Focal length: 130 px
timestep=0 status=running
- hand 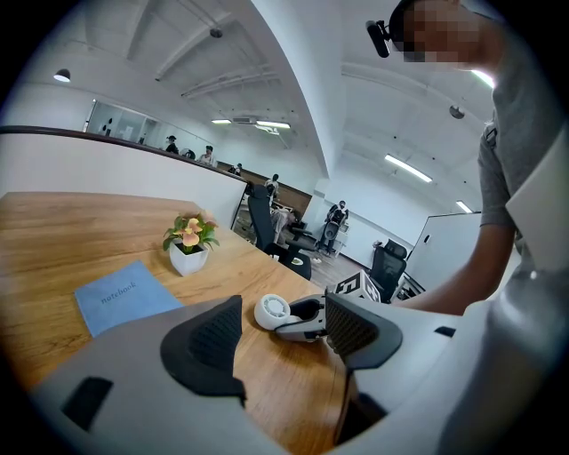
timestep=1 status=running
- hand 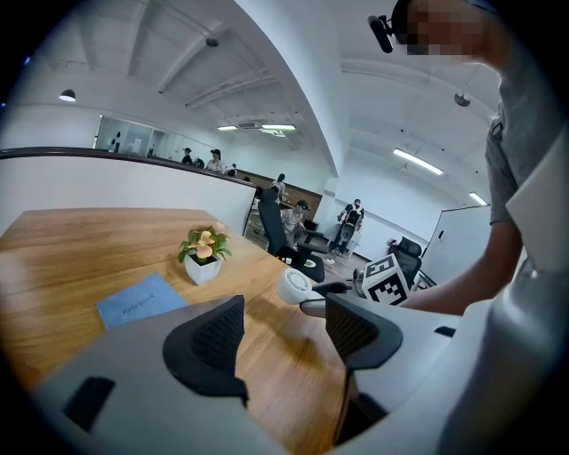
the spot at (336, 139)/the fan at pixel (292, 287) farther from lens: spot at (336, 139)
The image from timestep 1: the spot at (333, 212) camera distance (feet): 14.0
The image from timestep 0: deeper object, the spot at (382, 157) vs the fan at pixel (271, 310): spot at (382, 157)
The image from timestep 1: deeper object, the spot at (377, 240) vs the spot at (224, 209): spot at (377, 240)
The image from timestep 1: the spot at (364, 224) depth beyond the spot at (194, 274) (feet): 11.5
